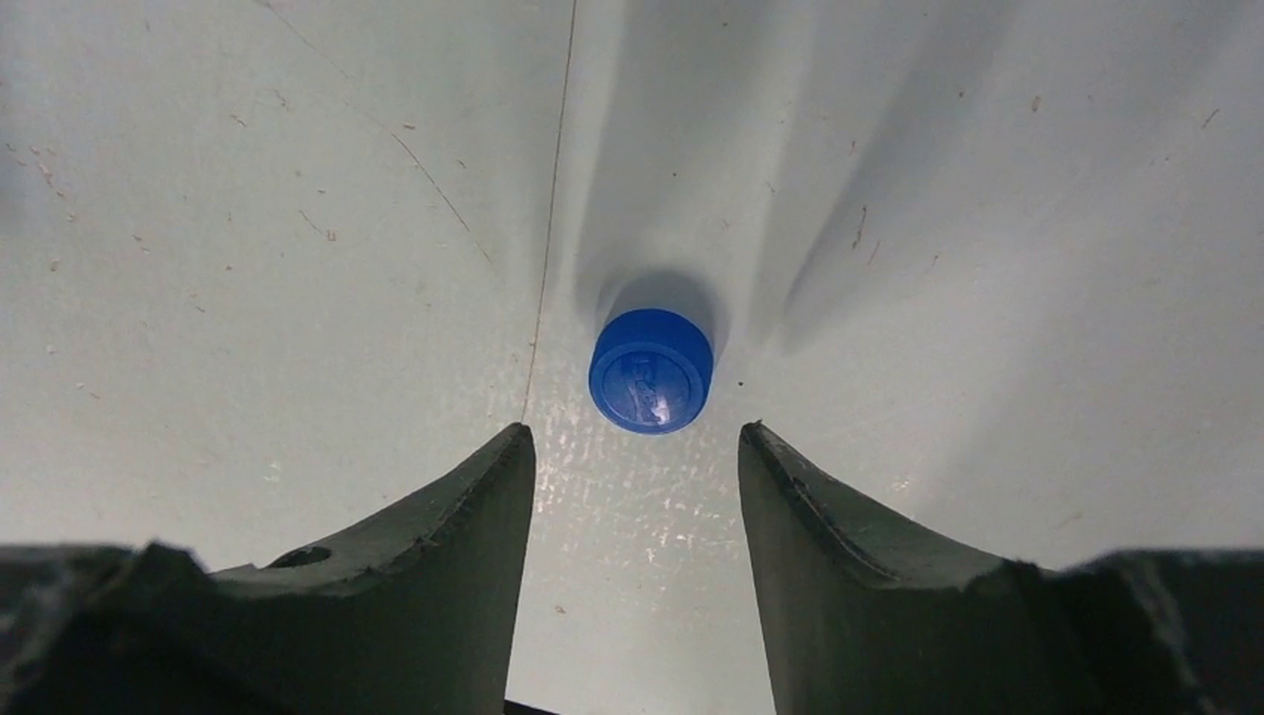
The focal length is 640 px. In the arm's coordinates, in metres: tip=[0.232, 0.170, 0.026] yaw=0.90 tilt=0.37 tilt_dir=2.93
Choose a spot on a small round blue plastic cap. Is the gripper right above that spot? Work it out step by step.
Small round blue plastic cap: pixel (652, 356)
Spot straight below the gripper: (639, 418)
Gap right in the image ≈ 0.003 m
Gap up in the image ≈ 0.017 m
Image right, in the arm's axes = (cos(yaw), sin(yaw)) = (cos(0.90), sin(0.90)) = (0.622, 0.783)
Image up, in the arm's axes = (-sin(yaw), cos(yaw)) = (-0.783, 0.622)
Move = gap right · image right + gap up · image up = 0.003 · (0.622, 0.783) + 0.017 · (-0.783, 0.622) = (-0.011, 0.013) m
Goal = tip + move = (0.232, 0.170) + (-0.011, 0.013) = (0.221, 0.183) m
Distance to move = √((-0.011)² + 0.013²) = 0.017 m
Lined up (within 0.02 m)? 0.017 < 0.02, so yes
